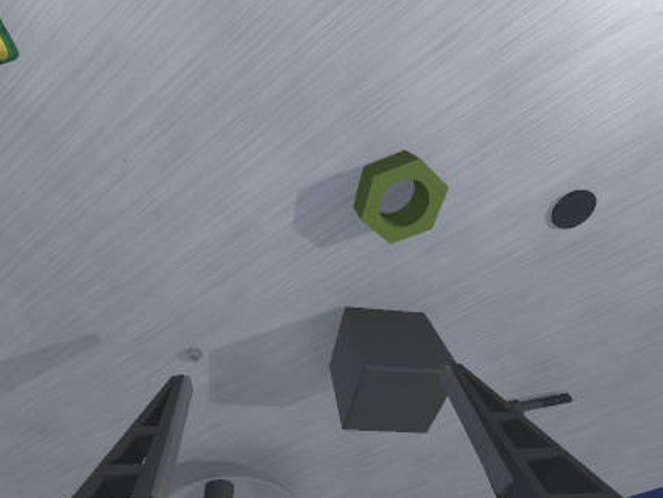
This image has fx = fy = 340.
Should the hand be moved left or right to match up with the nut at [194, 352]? Left
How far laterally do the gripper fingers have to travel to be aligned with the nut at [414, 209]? Right: 61 millimeters
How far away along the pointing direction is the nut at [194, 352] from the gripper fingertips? 92 millimeters
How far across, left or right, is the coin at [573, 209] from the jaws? Right: 157 millimeters
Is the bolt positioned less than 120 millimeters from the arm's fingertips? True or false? False
